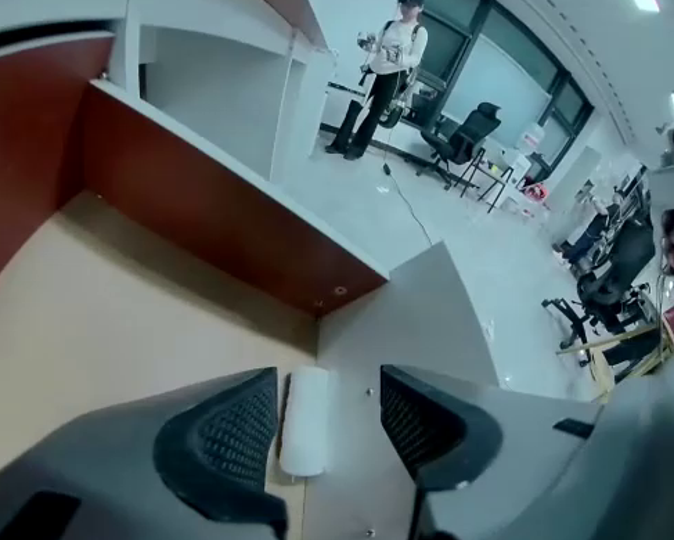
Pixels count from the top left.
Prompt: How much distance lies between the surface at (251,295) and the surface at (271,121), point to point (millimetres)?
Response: Roughly 595 millimetres.

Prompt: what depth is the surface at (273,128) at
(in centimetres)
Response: The depth is 56.0 centimetres.

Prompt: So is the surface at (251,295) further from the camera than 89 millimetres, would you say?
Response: yep

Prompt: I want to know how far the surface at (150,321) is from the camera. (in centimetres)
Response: The depth is 13.4 centimetres.

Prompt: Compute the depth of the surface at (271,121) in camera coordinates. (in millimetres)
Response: Its depth is about 542 millimetres.

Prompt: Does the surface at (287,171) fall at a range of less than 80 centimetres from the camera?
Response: nope

